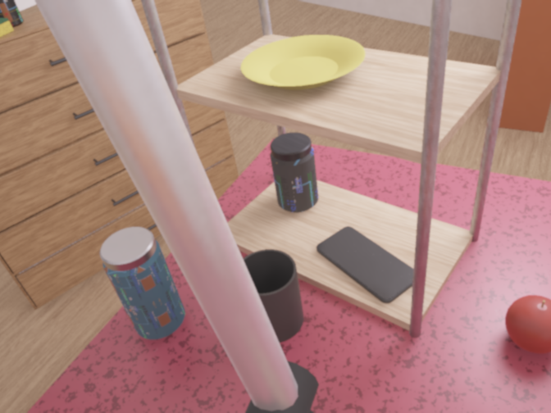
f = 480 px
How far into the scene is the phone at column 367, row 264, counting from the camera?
around 679 mm
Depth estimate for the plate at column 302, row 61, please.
around 628 mm
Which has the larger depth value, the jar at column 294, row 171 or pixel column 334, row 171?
pixel column 334, row 171
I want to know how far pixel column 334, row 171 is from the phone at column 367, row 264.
around 267 mm
